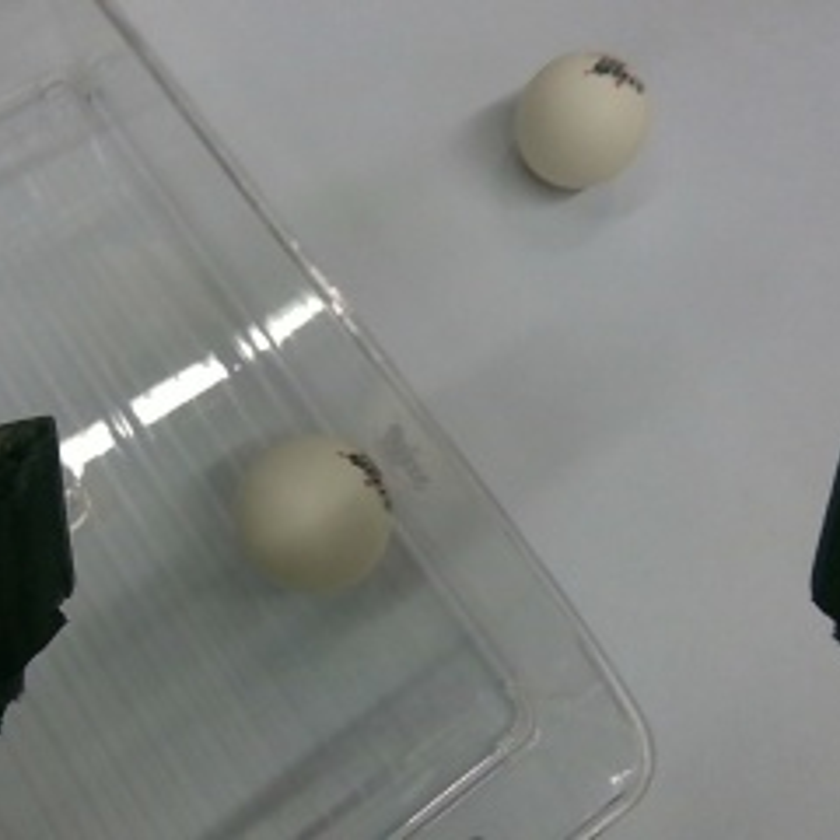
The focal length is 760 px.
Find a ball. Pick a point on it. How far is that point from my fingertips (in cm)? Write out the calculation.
Where the fingertips would meet: pixel (439, 464), depth ≈ 11.2 cm
Ball: pixel (582, 117), depth ≈ 21.5 cm
Forward = object depth - fingertip depth = 21.5 - 11.2 = 10.3 cm
Right of the fingertips ≈ 5.1 cm
Down from the fingertips ≈ -9.3 cm
Distance = √(forward² + right² + down²) = √(10.3² + 5.1² + (-9.3)²) = 14.8 cm
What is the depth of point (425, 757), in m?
0.202
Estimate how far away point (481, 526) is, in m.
0.219
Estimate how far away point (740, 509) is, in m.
0.225
